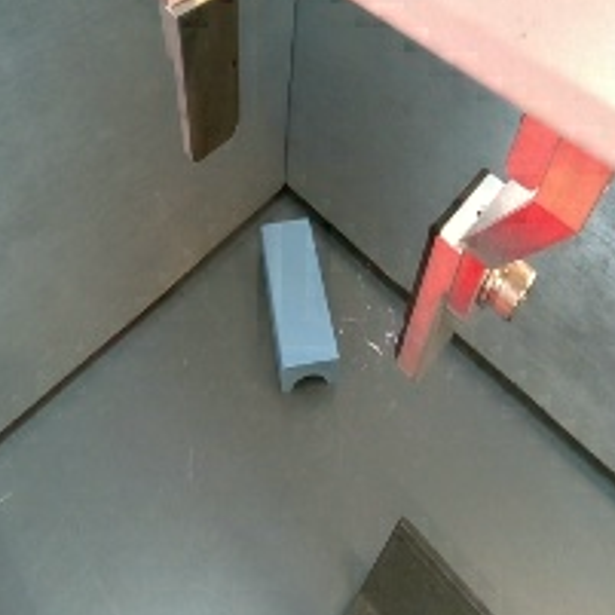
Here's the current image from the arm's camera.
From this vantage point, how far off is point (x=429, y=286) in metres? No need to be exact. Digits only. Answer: 0.12
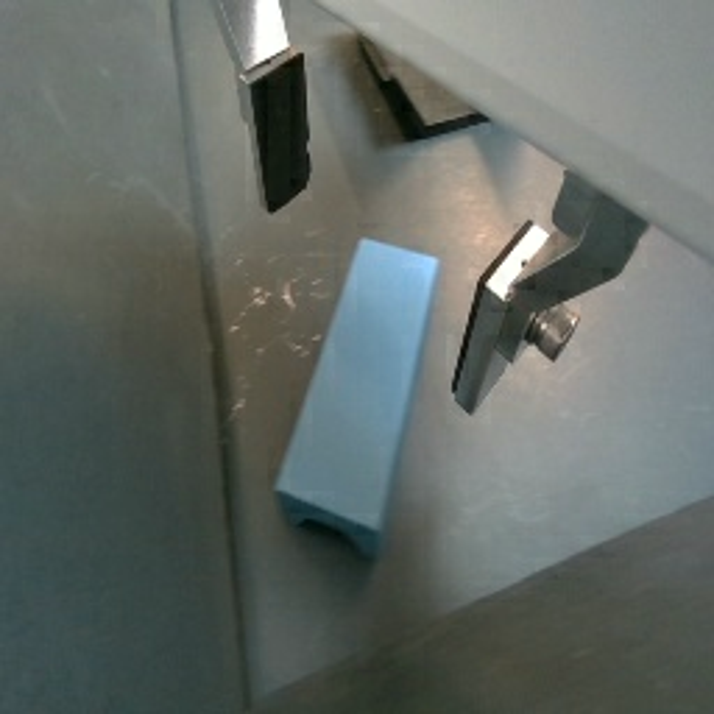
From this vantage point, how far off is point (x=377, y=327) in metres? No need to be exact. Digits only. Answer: 0.18
